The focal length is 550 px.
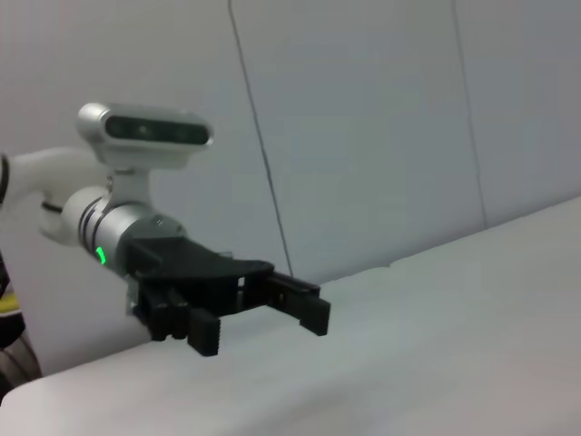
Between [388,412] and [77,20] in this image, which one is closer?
[388,412]

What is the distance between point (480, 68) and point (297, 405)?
2.242 ft

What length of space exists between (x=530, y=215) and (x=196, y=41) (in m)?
0.662

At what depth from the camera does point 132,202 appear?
1.491 feet

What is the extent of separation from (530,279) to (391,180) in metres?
0.290

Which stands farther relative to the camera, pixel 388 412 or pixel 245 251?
pixel 245 251

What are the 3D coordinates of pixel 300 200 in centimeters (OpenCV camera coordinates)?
(0.9, -3.2, 88.0)

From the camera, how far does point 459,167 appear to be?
3.185 feet

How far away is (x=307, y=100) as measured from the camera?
0.858 meters

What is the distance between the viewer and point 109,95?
758 mm

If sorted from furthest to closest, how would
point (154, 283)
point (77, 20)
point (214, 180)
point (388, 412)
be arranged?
1. point (214, 180)
2. point (77, 20)
3. point (388, 412)
4. point (154, 283)

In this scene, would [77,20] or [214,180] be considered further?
[214,180]

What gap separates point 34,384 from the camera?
29.21 inches

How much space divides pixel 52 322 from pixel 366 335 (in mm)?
449

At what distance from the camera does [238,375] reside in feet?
2.084

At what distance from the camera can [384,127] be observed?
0.909 meters

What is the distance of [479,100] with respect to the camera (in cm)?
96.2

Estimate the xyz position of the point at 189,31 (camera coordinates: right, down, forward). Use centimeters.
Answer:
(-15.0, -26.6, 78.1)

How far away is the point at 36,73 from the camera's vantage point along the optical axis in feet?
2.372

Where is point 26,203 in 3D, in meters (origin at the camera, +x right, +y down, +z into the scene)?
(-0.363, -0.022, 0.750)

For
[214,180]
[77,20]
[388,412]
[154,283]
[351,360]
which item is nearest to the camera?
[154,283]

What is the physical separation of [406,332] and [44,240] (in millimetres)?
500

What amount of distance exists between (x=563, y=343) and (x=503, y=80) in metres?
0.569
